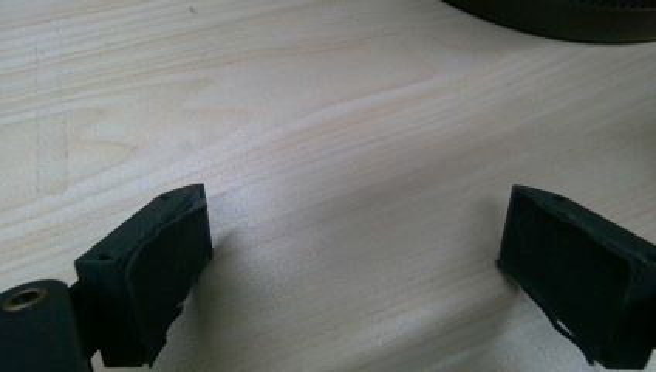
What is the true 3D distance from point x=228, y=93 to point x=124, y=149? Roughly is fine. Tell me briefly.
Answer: Looks like 0.04 m.
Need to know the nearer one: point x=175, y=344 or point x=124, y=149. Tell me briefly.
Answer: Point x=175, y=344.
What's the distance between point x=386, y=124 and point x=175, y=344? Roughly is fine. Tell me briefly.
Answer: Just about 0.10 m.
